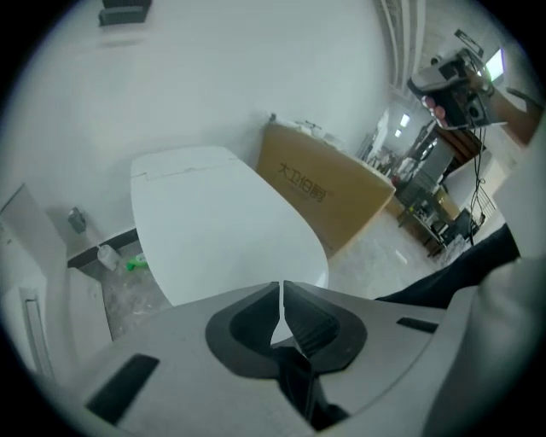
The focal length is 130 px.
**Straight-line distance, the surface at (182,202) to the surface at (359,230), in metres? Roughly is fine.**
0.74 metres

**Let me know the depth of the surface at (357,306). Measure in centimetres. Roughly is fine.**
6 centimetres

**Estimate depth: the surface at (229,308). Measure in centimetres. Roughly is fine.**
6 centimetres

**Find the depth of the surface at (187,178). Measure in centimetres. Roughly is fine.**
32 centimetres

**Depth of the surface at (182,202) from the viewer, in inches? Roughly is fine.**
10 inches

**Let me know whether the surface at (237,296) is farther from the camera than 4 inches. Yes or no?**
no

